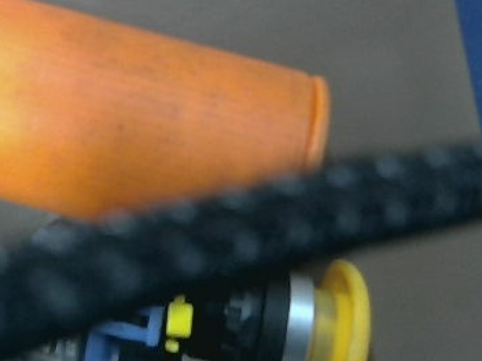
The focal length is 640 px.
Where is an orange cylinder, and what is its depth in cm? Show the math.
Location: (63, 111)
Endpoints: (94, 219), (144, 30)
Apparent size = sqrt((144 - 94)**2 + (219 - 30)**2) = 196 px
True size ~ 4.2 cm
Distance from the camera = focal length * true size / apparent size = 640 * 4.2 / 196 = 13.7 cm
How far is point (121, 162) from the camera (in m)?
0.127
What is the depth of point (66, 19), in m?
0.134
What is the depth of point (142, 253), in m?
0.131
